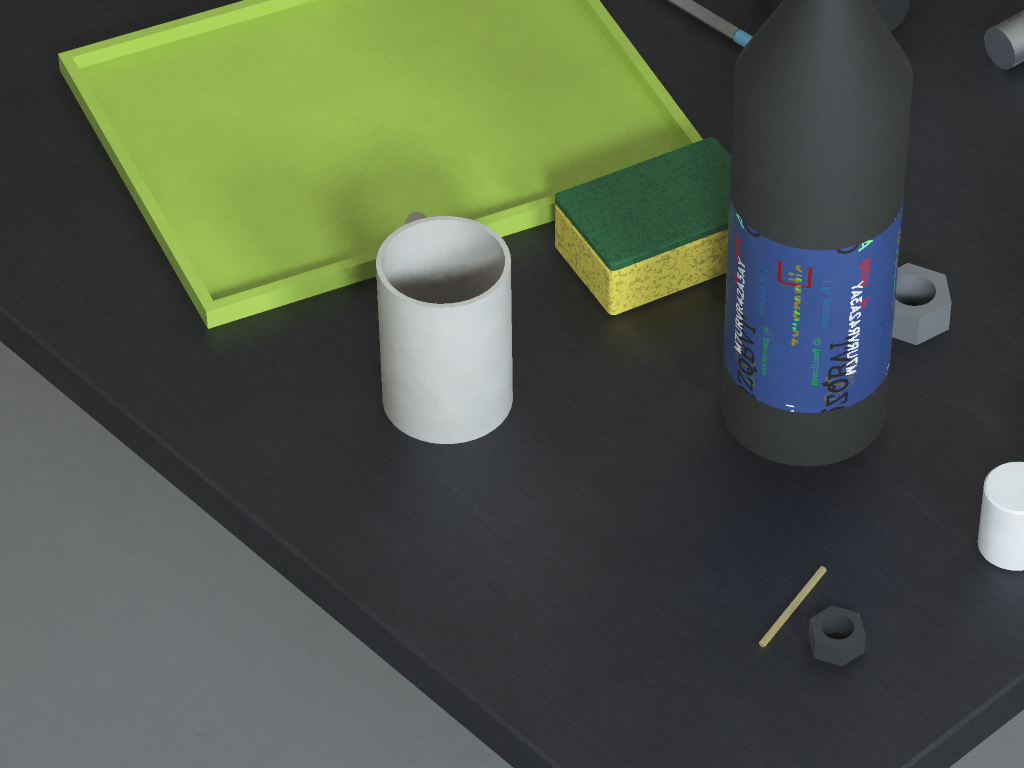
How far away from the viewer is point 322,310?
2109 millimetres

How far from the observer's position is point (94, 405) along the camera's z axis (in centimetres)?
208.1

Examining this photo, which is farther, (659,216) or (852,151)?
(659,216)

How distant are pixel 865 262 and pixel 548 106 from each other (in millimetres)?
352

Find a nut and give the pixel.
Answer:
(926, 314)

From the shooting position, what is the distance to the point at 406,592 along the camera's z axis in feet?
6.430

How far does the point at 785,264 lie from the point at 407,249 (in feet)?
0.705

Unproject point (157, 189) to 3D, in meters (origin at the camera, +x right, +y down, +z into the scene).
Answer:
(-0.202, -0.111, 2.177)

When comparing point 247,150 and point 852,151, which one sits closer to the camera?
point 852,151

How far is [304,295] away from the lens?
6.937ft

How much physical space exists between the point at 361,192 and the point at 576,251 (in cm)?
14.0

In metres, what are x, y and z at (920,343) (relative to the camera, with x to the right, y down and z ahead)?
(0.223, -0.022, 2.086)

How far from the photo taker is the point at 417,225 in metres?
2.011

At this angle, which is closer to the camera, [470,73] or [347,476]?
[347,476]

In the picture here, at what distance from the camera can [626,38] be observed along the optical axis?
2253 mm

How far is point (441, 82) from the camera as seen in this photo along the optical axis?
88.24 inches

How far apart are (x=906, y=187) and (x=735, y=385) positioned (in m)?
0.227

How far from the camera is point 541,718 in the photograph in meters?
1.899
